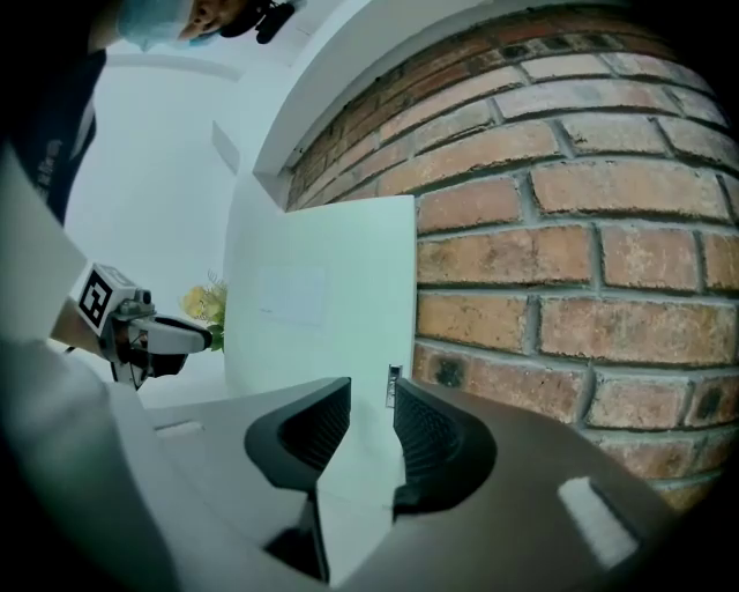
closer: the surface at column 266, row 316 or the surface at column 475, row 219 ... the surface at column 475, row 219
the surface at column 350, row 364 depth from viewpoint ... 14.0 cm
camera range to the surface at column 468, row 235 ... 15.3 cm
